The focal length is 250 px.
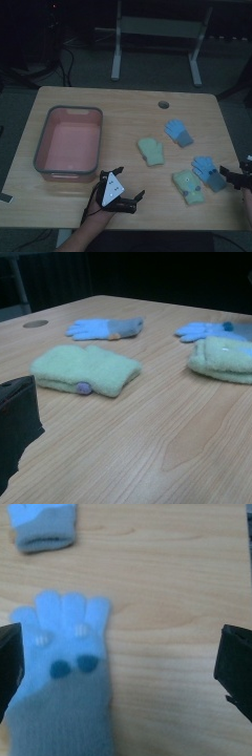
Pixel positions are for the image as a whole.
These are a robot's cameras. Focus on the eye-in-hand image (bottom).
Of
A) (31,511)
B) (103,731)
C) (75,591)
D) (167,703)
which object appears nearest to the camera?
(103,731)

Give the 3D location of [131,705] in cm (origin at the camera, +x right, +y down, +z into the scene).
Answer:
(0.3, 4.7, 15.6)

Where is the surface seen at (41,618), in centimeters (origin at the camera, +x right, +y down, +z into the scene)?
(-6.4, -0.9, 18.1)

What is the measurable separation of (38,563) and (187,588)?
0.453ft

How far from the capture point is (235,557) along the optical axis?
230 millimetres

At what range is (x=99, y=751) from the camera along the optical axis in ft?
0.42

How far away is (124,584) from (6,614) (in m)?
0.10

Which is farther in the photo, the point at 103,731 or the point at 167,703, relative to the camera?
the point at 167,703

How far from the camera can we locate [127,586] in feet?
0.69

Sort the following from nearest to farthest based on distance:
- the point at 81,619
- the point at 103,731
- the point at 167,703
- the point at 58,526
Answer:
the point at 103,731 < the point at 167,703 < the point at 81,619 < the point at 58,526

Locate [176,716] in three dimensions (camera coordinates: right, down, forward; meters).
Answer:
(0.030, 0.052, 0.153)

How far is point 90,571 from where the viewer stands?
0.22m

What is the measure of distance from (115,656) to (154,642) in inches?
1.19

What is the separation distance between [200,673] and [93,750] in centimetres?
8.4

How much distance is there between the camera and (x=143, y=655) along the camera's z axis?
17.5 cm

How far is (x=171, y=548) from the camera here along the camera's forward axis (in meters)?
0.24

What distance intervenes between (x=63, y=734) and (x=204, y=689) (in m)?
0.09

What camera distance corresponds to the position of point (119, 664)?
17.1cm

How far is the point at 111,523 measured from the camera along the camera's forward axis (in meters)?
0.26

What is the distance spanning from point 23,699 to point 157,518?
22.2 centimetres

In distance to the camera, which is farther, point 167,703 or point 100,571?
point 100,571

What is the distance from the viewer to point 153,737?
146 millimetres

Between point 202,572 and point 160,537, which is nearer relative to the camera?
point 202,572
